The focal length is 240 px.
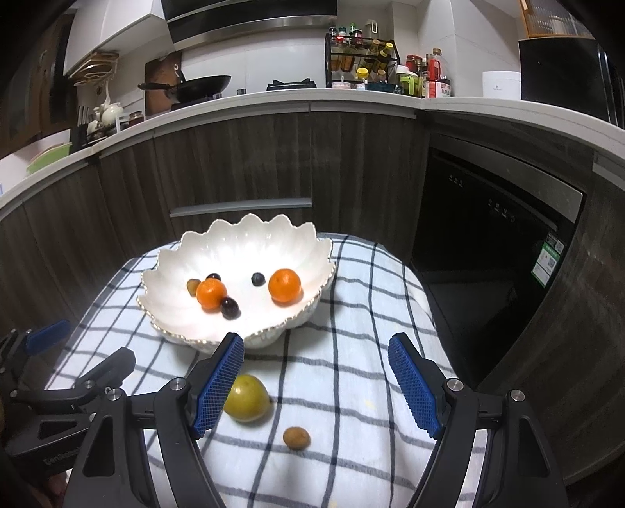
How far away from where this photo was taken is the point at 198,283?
336 mm

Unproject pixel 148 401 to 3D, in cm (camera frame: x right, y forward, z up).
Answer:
(-6.3, 6.4, -5.0)

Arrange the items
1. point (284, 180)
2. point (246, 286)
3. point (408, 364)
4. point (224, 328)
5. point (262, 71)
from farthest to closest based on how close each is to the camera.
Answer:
1. point (262, 71)
2. point (284, 180)
3. point (246, 286)
4. point (224, 328)
5. point (408, 364)

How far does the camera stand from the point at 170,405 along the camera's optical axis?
0.201 ft

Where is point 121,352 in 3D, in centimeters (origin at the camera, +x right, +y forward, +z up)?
(-12.1, 10.7, -5.2)

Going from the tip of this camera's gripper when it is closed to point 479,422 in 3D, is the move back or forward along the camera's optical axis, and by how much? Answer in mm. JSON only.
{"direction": "back", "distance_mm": 70}

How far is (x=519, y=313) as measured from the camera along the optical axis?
1.086 ft

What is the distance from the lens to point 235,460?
0.160 meters

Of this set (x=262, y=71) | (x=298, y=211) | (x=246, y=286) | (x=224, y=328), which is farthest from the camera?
(x=262, y=71)

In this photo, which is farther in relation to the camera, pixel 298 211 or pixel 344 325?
pixel 298 211

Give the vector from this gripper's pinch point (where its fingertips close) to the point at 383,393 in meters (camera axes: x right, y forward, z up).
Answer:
(0.065, 0.078, -0.084)

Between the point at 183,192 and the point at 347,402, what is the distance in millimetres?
890

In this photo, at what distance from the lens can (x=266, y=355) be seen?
10.46 inches

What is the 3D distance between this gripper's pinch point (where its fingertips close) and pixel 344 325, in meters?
0.175

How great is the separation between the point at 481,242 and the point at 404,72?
2.714ft

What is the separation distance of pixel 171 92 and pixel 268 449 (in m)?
1.196

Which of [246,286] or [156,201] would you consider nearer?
[246,286]

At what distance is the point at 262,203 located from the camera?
0.823 meters

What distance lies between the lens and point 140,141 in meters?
0.636

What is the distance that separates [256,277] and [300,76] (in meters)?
1.181

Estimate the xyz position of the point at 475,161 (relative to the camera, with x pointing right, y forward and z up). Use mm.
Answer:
(374, 429, 252)

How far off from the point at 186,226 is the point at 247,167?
1.178ft

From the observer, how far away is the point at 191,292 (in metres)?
0.333

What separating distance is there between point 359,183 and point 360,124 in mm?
211

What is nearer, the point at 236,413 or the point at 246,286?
the point at 236,413

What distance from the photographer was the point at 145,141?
640 millimetres

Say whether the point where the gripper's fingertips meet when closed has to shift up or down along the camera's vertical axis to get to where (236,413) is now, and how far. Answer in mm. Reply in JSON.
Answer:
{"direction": "down", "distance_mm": 90}
